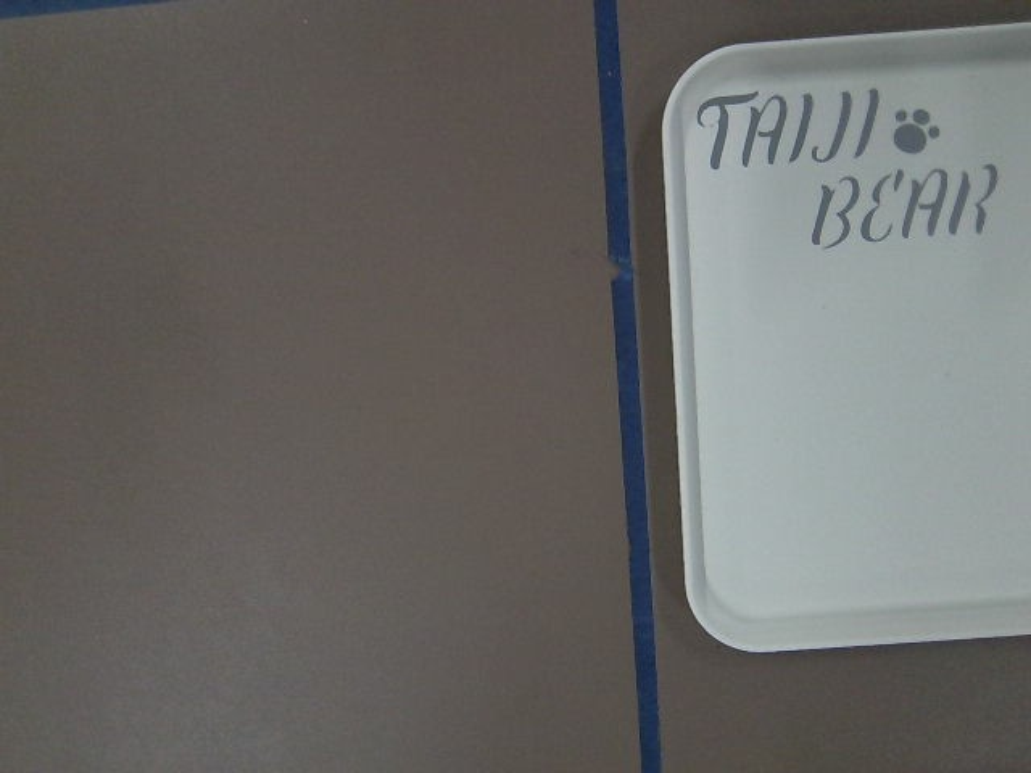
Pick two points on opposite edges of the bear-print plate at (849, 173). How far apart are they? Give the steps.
True size: about 26.8 cm
Edges: (844, 37), (873, 644)
Size in pixels = sqrt((873 - 844)^2 + (644 - 37)^2) = 608 px
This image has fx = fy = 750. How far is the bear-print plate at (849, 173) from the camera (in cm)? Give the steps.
Distance from the camera = focal length * true size / size in pixels = 750 * 26.8 / 608 = 33.1 cm
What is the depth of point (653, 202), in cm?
33.1
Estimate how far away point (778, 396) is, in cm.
33.8
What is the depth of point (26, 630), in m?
0.364
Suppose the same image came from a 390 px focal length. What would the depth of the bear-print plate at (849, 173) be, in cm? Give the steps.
Distance from the camera = focal length * true size / size in pixels = 390 * 26.8 / 608 = 17.2 cm
